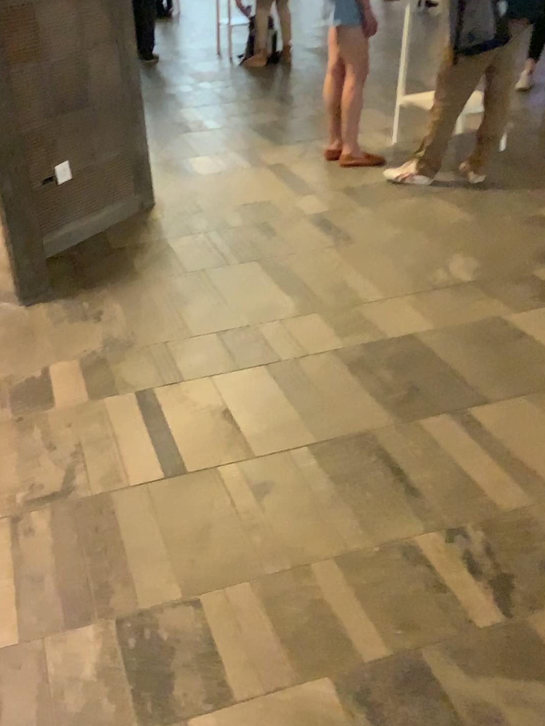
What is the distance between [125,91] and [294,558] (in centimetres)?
284

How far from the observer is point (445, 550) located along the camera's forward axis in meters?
1.97

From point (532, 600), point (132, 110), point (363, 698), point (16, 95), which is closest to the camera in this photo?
point (363, 698)

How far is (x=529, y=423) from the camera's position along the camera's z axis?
2.42m

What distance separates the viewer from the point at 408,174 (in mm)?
4512

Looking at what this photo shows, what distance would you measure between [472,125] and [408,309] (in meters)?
1.64

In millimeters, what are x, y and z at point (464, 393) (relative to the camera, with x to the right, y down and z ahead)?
(613, 95, 2596)

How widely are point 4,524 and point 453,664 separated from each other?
1.18 metres

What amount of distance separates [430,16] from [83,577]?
3646 mm

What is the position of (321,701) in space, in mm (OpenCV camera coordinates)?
(97, 673, 1612)

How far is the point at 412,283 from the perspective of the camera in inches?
132

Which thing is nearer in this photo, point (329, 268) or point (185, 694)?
point (185, 694)

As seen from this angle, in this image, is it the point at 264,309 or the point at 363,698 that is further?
the point at 264,309

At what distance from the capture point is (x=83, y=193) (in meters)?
3.93

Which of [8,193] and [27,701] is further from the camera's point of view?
[8,193]

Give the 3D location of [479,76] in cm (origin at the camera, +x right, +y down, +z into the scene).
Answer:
(106, -147, 414)

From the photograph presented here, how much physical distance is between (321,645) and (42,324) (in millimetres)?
1897

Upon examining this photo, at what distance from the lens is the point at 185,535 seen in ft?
6.72

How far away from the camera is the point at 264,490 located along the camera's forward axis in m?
2.20

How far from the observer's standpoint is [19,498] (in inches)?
86.6

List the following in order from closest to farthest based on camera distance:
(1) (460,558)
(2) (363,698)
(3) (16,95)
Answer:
(2) (363,698) < (1) (460,558) < (3) (16,95)

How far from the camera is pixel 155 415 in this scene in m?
2.54

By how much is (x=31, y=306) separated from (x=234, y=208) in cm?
134
